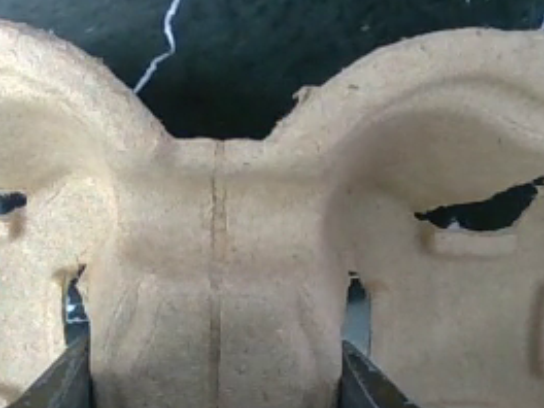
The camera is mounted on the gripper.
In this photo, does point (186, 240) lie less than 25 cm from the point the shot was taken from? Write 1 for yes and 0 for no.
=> 1
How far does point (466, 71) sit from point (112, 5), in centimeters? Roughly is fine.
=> 9 cm
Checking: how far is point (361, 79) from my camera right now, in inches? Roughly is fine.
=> 5 in
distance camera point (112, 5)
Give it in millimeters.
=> 178 mm
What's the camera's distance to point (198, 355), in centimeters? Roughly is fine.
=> 12 cm
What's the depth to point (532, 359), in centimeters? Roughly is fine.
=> 17 cm
